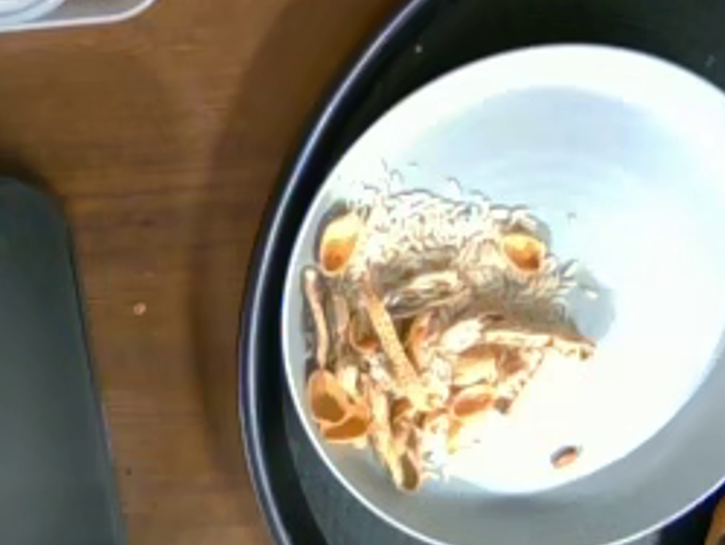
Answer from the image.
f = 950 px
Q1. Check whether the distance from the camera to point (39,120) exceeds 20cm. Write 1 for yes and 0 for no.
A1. 1

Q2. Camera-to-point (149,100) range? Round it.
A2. 32cm.

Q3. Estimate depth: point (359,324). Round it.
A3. 33cm.

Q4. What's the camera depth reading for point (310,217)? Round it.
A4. 32cm.

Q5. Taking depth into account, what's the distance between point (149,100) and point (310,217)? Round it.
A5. 7cm.

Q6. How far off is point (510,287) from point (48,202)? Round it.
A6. 17cm.

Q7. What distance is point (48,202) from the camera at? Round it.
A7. 32cm.

